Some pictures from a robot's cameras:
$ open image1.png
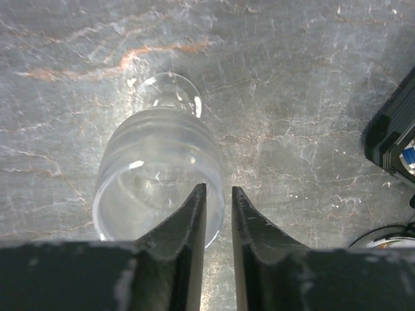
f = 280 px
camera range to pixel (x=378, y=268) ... 1.2 inches.
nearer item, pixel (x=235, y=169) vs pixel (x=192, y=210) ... Pixel (x=192, y=210).
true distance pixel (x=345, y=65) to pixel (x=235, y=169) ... 6.4 inches.
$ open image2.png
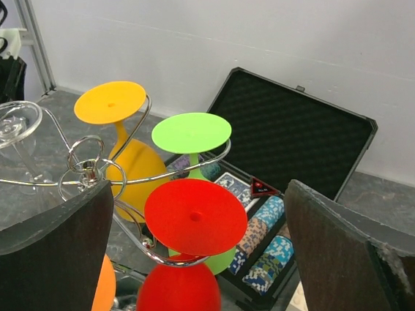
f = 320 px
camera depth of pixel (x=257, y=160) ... 26.5 inches.
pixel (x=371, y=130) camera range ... 23.5 inches.
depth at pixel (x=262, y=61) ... 28.2 inches.
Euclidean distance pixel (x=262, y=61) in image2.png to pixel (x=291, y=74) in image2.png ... 2.8 inches.
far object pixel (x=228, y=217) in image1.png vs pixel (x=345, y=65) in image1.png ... Pixel (x=228, y=217) in image1.png.
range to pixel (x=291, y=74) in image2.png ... 28.0 inches.
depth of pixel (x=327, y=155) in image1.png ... 12.7 inches.
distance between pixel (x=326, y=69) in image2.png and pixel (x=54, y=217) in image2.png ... 26.9 inches.
